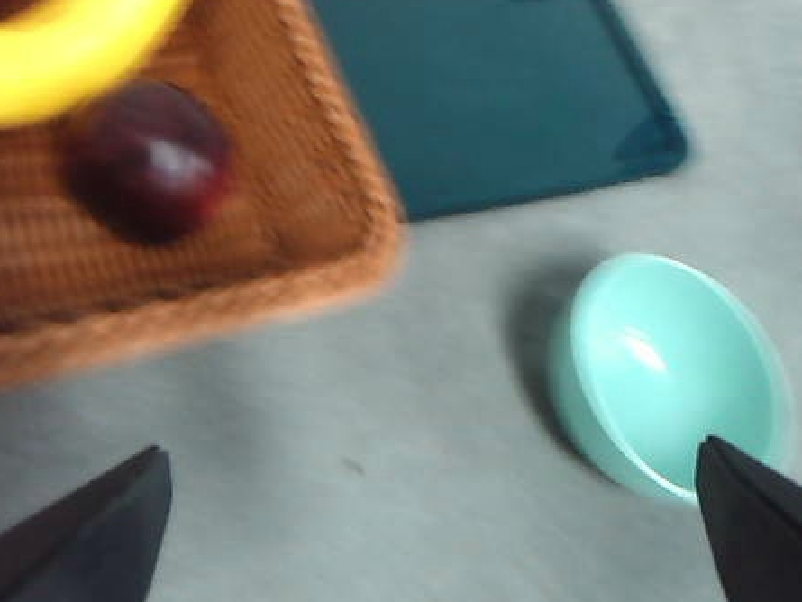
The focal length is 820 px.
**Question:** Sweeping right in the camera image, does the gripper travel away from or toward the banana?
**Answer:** away from

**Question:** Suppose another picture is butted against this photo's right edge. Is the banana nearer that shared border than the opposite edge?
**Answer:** no

